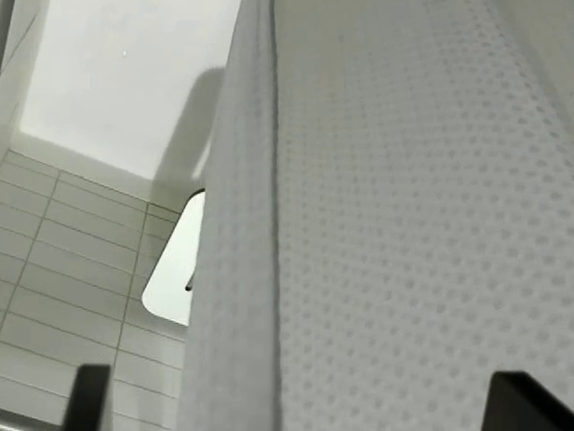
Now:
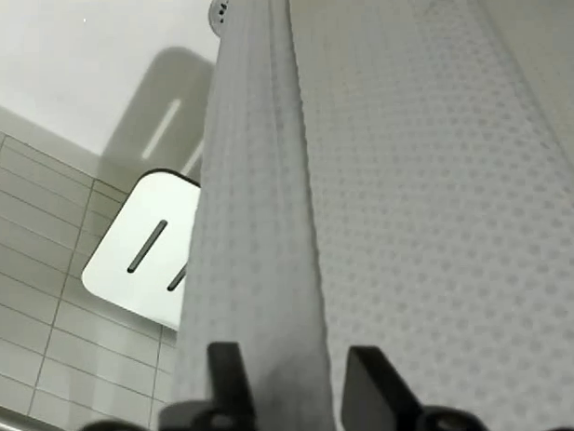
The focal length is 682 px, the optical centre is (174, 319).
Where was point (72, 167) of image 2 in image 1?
[125, 193]
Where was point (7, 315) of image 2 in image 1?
[73, 342]
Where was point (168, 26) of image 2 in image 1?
[207, 48]
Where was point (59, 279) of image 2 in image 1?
[120, 303]
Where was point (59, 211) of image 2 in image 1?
[115, 238]
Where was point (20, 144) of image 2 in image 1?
[75, 177]
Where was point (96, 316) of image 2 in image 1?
[159, 336]
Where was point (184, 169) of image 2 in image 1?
hidden
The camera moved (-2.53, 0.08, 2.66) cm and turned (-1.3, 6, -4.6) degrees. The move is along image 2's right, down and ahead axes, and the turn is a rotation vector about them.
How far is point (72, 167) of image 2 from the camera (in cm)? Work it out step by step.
Same point in image 1: (125, 193)
Lens distortion: small
With the camera's turn undone = (125, 193) rotated by (1.3, -6, 4.6) degrees = (63, 169)
Parallax in x = 63 - 72 = -9 px, too small to triangulate
Depth by eye ≈ 170.5 cm
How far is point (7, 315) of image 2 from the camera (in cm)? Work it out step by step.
Same point in image 1: (73, 342)
Lens distortion: small
With the camera's turn undone = (73, 342) rotated by (1.3, -6, 4.6) degrees = (-2, 316)
Parallax in x = -2 - 7 = -9 px, too small to triangulate
Depth by eye ≈ 131.8 cm
